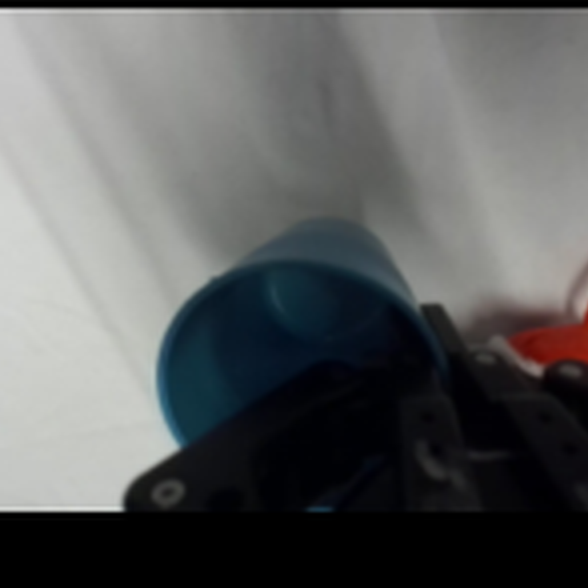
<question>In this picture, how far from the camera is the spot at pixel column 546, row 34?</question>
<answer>roughly 19.6 centimetres</answer>
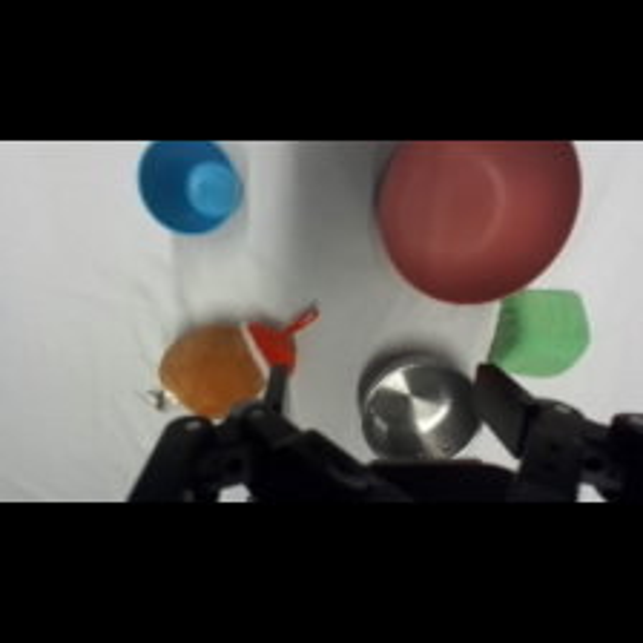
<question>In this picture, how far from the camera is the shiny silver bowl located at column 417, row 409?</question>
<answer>roughly 41.6 centimetres</answer>
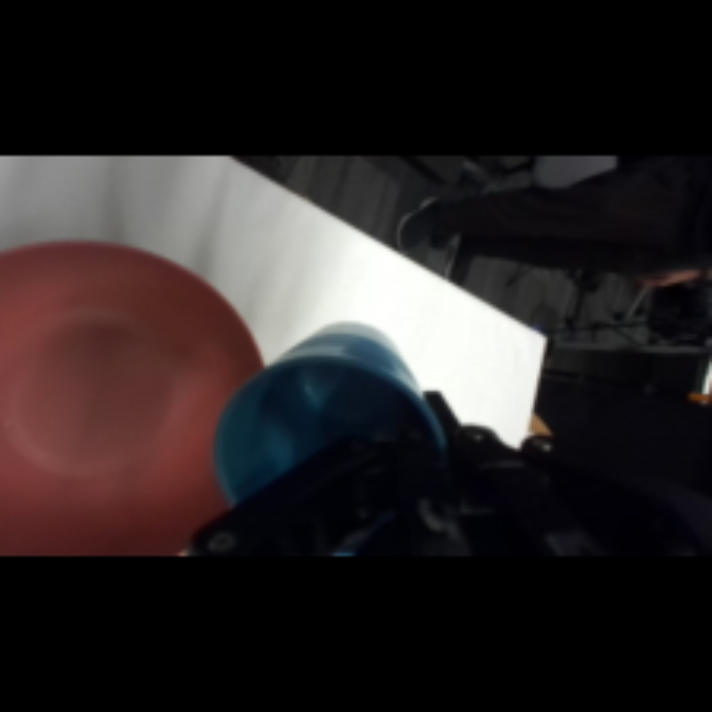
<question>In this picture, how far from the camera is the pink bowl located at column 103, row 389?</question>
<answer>roughly 23.6 centimetres</answer>
